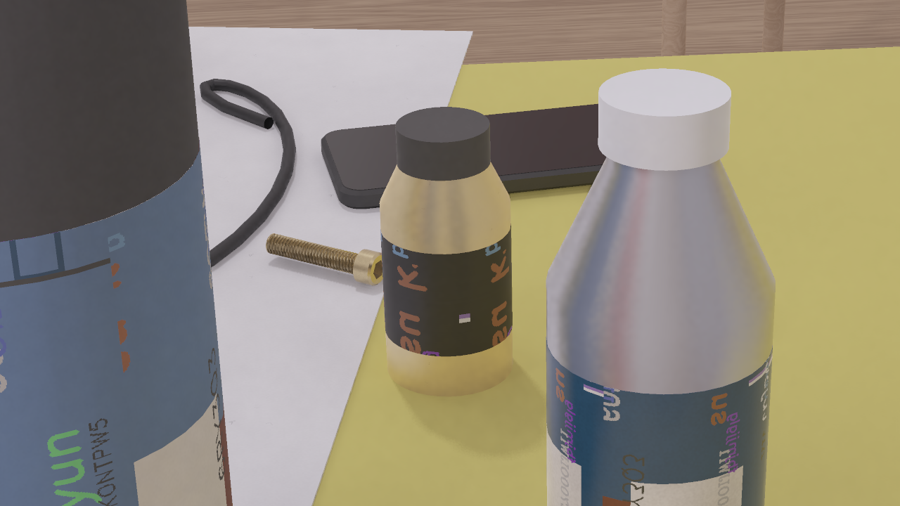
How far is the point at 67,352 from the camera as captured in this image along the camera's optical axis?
393 mm

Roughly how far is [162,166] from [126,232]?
0.053 ft

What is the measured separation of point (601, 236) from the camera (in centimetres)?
43.8

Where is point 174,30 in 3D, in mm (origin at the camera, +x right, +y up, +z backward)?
(-57, 46, -394)

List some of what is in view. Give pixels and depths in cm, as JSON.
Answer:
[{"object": "bolt", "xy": [330, 257], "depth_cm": 70.1}]

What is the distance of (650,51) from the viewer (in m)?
2.815

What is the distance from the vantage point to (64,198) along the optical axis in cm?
37.9

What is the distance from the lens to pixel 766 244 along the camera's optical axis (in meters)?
0.722

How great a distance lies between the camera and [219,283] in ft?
2.304

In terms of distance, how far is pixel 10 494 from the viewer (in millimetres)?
403

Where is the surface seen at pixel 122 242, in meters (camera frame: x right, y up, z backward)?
(-0.067, 0.002, -0.391)

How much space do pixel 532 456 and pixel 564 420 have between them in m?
0.136

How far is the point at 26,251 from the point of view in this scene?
0.380 metres

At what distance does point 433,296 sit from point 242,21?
7.965ft

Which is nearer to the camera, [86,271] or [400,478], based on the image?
[86,271]

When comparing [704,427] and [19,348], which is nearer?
[19,348]

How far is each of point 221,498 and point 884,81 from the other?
513 millimetres

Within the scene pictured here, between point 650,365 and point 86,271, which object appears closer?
point 86,271
